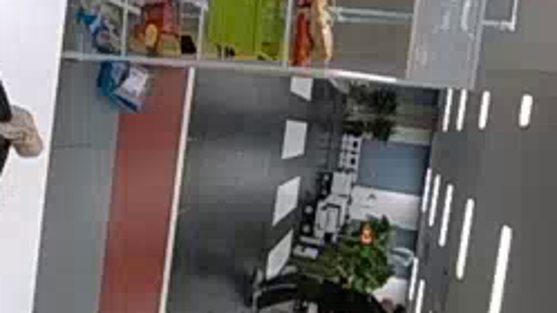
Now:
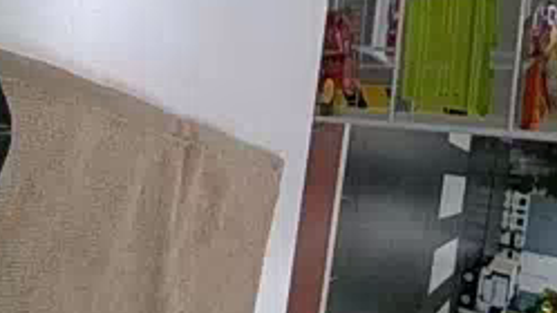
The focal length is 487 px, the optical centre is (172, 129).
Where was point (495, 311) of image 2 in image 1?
[328, 236]
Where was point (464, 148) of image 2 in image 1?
[304, 97]
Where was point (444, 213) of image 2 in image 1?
[286, 154]
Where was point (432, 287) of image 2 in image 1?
[276, 219]
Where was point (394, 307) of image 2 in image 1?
[242, 238]
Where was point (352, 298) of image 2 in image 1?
[200, 230]
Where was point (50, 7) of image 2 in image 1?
out of view
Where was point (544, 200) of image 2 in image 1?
[371, 142]
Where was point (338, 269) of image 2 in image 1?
[187, 204]
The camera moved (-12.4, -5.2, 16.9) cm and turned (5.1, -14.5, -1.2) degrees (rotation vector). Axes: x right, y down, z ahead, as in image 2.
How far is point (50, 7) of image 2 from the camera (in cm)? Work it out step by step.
Same point in image 1: out of view, so can't triangulate
Depth ≈ 24.5 cm
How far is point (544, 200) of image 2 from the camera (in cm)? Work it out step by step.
Same point in image 1: (371, 142)
Lens distortion: small
Without the rotation = (371, 142) rotated by (-5.1, 14.5, 1.2) degrees = (537, 198)
Parallax in x = 537 − 544 = -7 px, too small to triangulate
Depth ≈ 1076.8 cm
